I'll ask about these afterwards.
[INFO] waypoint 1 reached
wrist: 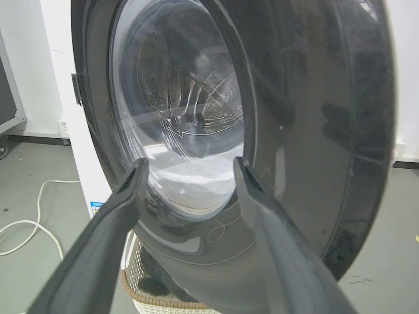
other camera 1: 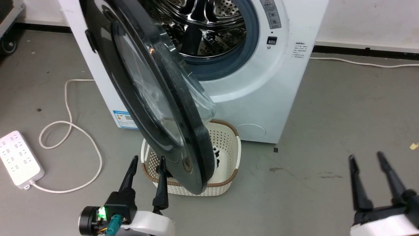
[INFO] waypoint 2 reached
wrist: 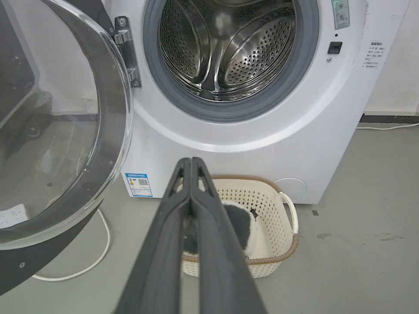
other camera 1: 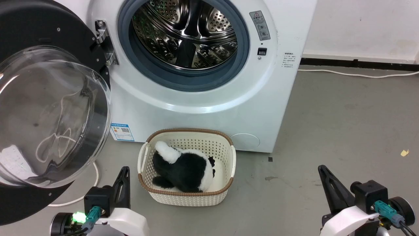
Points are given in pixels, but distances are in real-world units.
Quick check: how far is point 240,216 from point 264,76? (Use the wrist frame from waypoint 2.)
34 centimeters
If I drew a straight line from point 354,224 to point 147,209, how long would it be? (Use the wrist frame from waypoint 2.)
64 centimeters
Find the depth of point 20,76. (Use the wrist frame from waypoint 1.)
92 centimeters
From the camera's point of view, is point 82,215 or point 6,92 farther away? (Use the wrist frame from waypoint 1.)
point 6,92
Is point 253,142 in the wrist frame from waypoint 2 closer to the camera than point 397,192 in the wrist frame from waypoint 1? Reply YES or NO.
YES
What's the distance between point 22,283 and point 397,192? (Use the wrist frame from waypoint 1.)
141 centimeters
